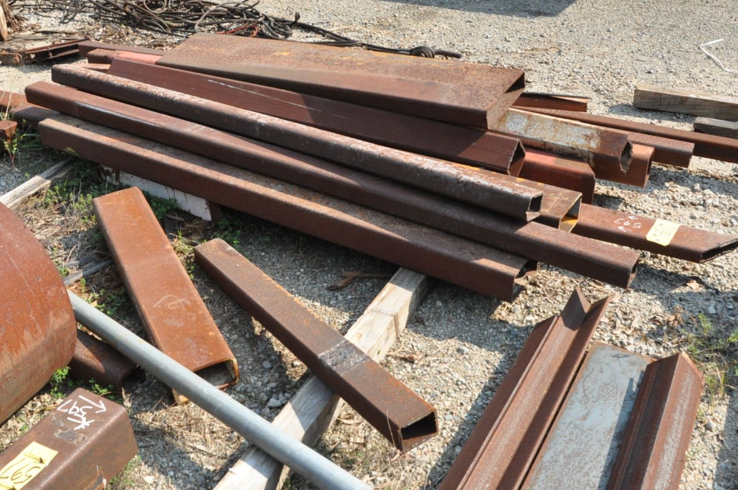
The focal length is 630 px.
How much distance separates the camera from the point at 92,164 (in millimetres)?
4039

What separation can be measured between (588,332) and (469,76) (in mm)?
1566

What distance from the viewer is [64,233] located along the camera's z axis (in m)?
3.54

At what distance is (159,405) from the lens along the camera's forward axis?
2546 mm

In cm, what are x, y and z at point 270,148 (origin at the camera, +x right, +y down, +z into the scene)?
(-53, -52, 346)

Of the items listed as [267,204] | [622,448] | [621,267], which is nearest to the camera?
[622,448]

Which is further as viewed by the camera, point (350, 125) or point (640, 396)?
point (350, 125)

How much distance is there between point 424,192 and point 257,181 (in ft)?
3.01

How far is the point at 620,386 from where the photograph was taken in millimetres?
2426

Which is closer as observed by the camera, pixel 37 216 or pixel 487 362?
pixel 487 362

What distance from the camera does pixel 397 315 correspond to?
111 inches

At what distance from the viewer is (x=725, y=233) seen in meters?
3.50

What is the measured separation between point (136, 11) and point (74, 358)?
17.1 feet

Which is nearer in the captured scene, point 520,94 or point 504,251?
point 504,251

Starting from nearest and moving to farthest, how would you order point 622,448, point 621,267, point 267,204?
point 622,448 → point 621,267 → point 267,204

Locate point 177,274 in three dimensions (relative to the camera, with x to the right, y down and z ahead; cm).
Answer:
(-89, 14, 293)

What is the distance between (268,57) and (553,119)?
1.80m

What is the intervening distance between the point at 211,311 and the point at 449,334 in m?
1.14

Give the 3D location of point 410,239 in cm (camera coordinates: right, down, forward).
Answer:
(20, -3, 301)

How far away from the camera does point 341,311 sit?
3046 millimetres

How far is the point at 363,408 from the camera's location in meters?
2.30

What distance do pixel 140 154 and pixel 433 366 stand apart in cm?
208

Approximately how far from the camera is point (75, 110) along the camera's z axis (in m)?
3.99
